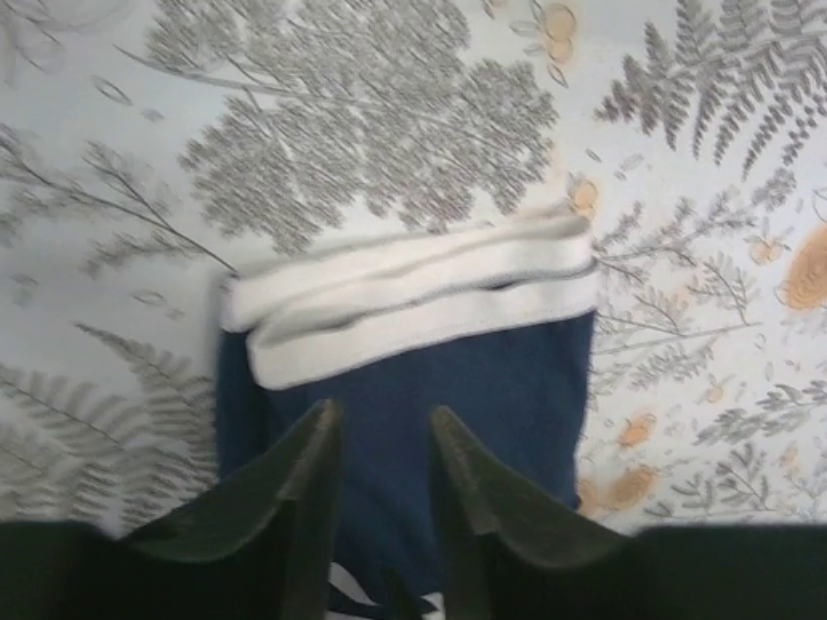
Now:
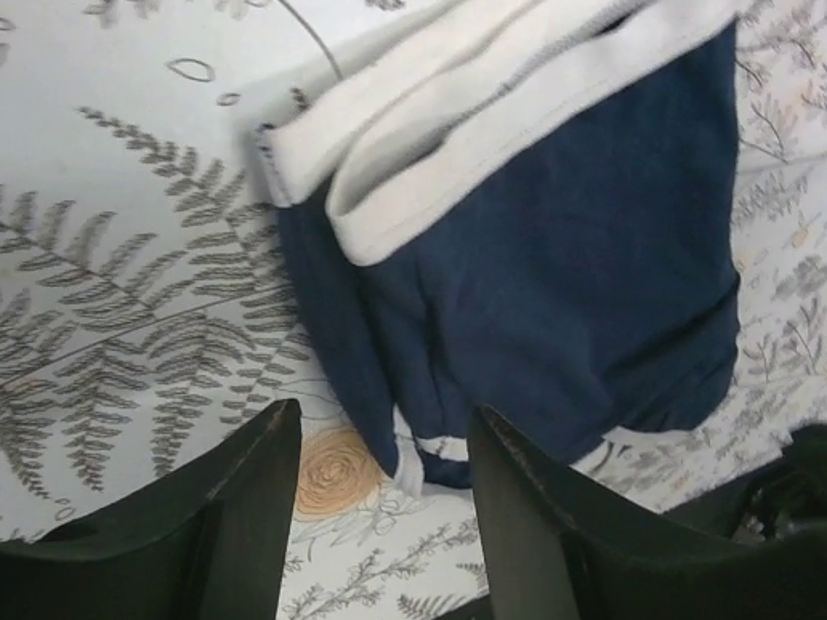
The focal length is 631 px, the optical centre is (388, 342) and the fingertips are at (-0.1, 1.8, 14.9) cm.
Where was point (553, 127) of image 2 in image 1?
[441, 340]
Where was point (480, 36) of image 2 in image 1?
[402, 263]
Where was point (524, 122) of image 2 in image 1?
[420, 329]
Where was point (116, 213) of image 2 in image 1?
[97, 385]
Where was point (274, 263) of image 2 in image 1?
[213, 417]
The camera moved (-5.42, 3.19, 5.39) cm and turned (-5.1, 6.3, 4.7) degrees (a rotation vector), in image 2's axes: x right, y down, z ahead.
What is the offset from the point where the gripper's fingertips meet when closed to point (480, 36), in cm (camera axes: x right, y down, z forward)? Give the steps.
Match in image 1: (402, 263)
Lens distortion: small
Without the rotation = (402, 263) rotated by (5.1, -6.3, -4.7) degrees = (323, 207)
Parallax in y = 207 - 36 = 171 px
Pixels from centre = 207 - 342 = -135 px
Depth = (focal length * move down - pixels from centre * move ahead) / parallax = (631 * 3.19 - (-135) * 5.39) / 171 = (2012.89 - (-727.65)) / 171 = 2740.54 / 171 = 16.0 cm
Right of the camera = (x - centre x) * depth / focal length = (480 - 388) * 16.0 / 631 = 2.3 cm
Down from the camera = (y - centre y) * depth / focal length = (36 - 342) * 16.0 / 631 = -7.8 cm
From the fingertips = (right, down, depth) - fingertips = (2.3, -7.8, 16.0) - (-0.1, 1.8, 14.9) = (2.4, -9.6, 1.1) cm
Would closing now pinch that exact spot? no
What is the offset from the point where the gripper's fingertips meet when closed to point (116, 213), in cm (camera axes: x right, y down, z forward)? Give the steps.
Match in image 1: (97, 385)
Lens distortion: small
Without the rotation = (97, 385) rotated by (5.1, -6.3, -4.7) degrees = (12, 358)
Parallax in y = 358 - 213 = 145 px
Pixels from centre = 358 - 342 = 16 px
Depth = (focal length * move down - pixels from centre * move ahead) / parallax = (631 * 3.19 - 16 * 5.39) / 145 = (2012.89 - 86.24) / 145 = 1926.65 / 145 = 13.3 cm
Right of the camera = (x - centre x) * depth / focal length = (116 - 388) * 13.3 / 631 = -5.7 cm
Down from the camera = (y - centre y) * depth / focal length = (213 - 342) * 13.3 / 631 = -2.7 cm
From the fingertips = (right, down, depth) - fingertips = (-5.7, -2.7, 13.3) - (-0.1, 1.8, 14.9) = (-5.6, -4.5, -1.6) cm
Would closing now pinch that exact spot? no
